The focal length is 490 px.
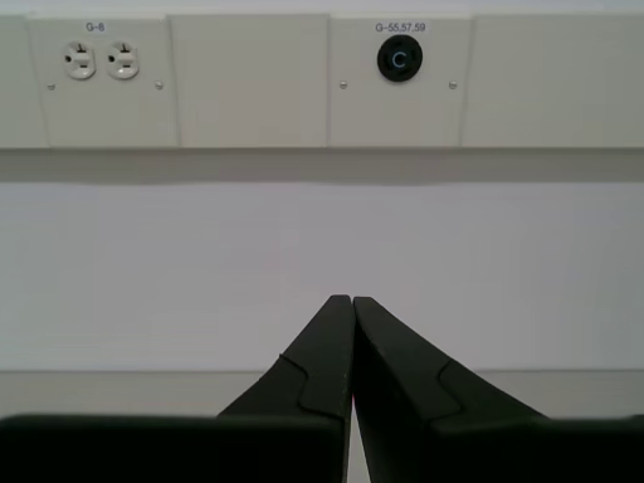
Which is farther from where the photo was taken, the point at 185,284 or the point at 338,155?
the point at 185,284

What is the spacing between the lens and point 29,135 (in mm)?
436

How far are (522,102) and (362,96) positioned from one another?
14.3 centimetres

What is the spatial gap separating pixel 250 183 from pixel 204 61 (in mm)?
137

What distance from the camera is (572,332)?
0.594 m

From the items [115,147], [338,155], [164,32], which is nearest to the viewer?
[164,32]

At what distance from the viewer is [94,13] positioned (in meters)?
0.397

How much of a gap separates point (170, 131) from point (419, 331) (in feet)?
1.185

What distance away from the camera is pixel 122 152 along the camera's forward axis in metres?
0.493

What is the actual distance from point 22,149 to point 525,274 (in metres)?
0.558

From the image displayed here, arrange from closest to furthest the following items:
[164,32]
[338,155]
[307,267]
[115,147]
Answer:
[164,32] < [115,147] < [338,155] < [307,267]

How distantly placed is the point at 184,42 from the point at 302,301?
0.992 feet

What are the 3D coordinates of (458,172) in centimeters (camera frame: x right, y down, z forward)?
(14.2, -7.1, 50.9)

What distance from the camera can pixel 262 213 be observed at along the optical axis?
20.59 inches

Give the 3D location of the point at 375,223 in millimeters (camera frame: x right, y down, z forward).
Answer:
(58, -20, 531)

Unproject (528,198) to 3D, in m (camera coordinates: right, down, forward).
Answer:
(0.219, -0.046, 0.522)

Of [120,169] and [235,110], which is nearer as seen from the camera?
[235,110]

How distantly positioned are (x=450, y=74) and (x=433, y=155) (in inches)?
3.77

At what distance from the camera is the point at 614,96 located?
43.8 centimetres

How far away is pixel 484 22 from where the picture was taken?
0.407 m

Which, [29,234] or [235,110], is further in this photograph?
[29,234]

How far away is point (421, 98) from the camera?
1.417ft

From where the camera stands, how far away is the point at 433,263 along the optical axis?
0.553 meters
